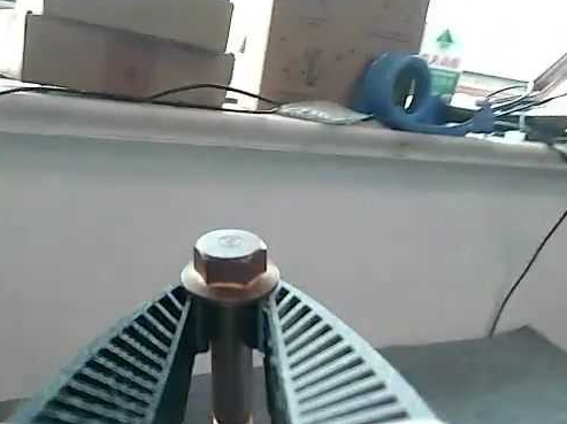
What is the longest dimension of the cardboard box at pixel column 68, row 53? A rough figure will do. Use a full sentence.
The longest measurement of the cardboard box at pixel column 68, row 53 is around 16 centimeters.
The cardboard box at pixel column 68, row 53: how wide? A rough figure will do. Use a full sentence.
For the cardboard box at pixel column 68, row 53, the width is 5 centimeters.
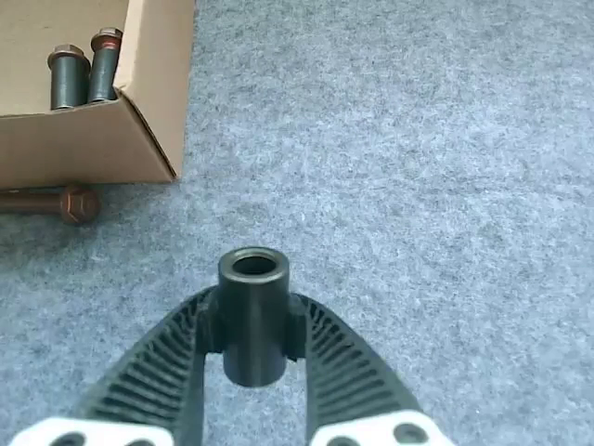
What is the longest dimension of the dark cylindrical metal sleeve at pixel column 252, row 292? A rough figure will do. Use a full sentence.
The longest measurement of the dark cylindrical metal sleeve at pixel column 252, row 292 is around 4 centimeters.
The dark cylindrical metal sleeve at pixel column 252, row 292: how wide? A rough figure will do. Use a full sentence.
For the dark cylindrical metal sleeve at pixel column 252, row 292, the width is 2 centimeters.
